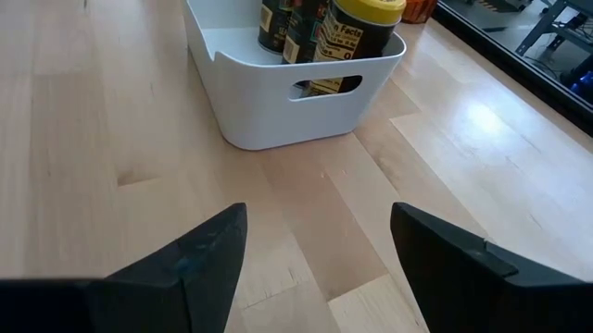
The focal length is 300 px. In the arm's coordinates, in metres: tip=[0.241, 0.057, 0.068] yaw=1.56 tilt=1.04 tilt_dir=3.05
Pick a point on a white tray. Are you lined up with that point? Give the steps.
White tray: pixel (266, 118)
Going straight down, the gripper lands at: (295, 289)
Gap right in the image ≈ -0.026 m
Gap up in the image ≈ 0.096 m
Image right, in the arm's axes = (cos(yaw), sin(yaw)) = (cos(1.56), sin(1.56)) = (0.011, 1.000)
Image up, in the arm's axes = (-sin(yaw), cos(yaw)) = (-1.000, 0.011)
Move = gap right · image right + gap up · image up = -0.026 · (0.011, 1.000) + 0.096 · (-1.000, 0.011) = (-0.096, -0.025) m
Target = tip + move = (0.241, 0.057) + (-0.096, -0.025) = (0.145, 0.032) m
Length of the move = √((-0.096)² + (-0.025)²) = 0.099 m
Lined up (within 0.02 m)? 0.099 ≥ 0.02, so no
